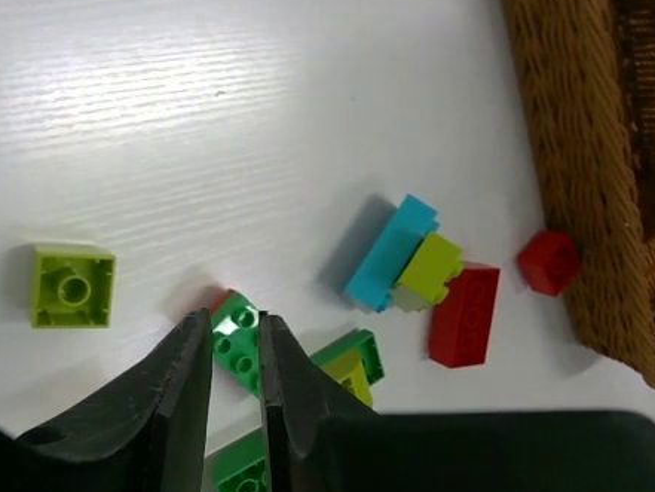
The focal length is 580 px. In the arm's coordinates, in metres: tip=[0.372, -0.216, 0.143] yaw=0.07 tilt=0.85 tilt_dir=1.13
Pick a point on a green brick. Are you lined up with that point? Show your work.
Green brick: at (73, 277)
Where the gripper would land if lowered straight down: (116, 261)
Gap right in the image ≈ -0.017 m
Gap up in the image ≈ -0.006 m
Image right, in the arm's axes = (cos(yaw), sin(yaw)) = (cos(0.07), sin(0.07)) = (0.998, 0.070)
Image up, in the arm's axes = (-sin(yaw), cos(yaw)) = (-0.070, 0.998)
Move = gap right * image right + gap up * image up = -0.017 * (0.998, 0.070) + (-0.006) * (-0.070, 0.998) = (-0.017, -0.007) m
Target = tip + move = (0.372, -0.216) + (-0.017, -0.007) = (0.355, -0.223) m
Length of the move = sqrt((-0.017)^2 + (-0.007)^2) = 0.018 m
Lined up (within 0.02 m)? 0.018 < 0.02, so yes
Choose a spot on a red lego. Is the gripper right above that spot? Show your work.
Red lego: at (459, 332)
Where the gripper would land if lowered straight down: (116, 261)
Gap right in the image ≈ 0.213 m
Gap up in the image ≈ -0.066 m
Image right, in the arm's axes = (cos(yaw), sin(yaw)) = (cos(0.07), sin(0.07)) = (0.998, 0.070)
Image up, in the arm's axes = (-sin(yaw), cos(yaw)) = (-0.070, 0.998)
Move = gap right * image right + gap up * image up = 0.213 * (0.998, 0.070) + (-0.066) * (-0.070, 0.998) = (0.217, -0.051) m
Target = tip + move = (0.372, -0.216) + (0.217, -0.051) = (0.589, -0.267) m
Length of the move = sqrt(0.217^2 + (-0.051)^2) = 0.223 m
Lined up (within 0.02 m)? 0.223 >= 0.02, so no
